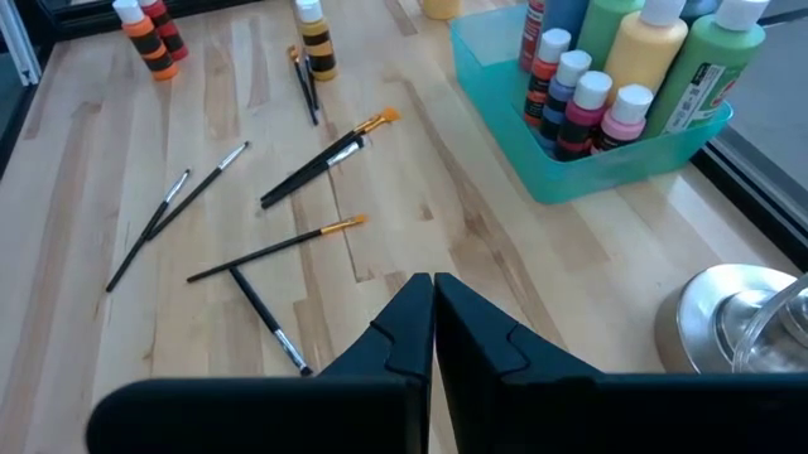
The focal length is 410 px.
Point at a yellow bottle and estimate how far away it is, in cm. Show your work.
Pixel: (652, 32)
Edges: (616, 36), (670, 63)
Span in the image = √((670 − 616)² + (63 − 36)²) = 60 px
Real span ≈ 4.8 cm
Depth = focal length × real span / span in the image = 410 × 4.8 / 60 = 32.8 cm
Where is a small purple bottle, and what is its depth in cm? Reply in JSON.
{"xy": [576, 61], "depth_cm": 36.2}
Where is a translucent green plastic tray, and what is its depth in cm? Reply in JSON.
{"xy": [486, 32], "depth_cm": 49.1}
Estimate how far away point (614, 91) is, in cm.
35.7
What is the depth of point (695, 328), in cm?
28.5
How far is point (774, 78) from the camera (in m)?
1.752
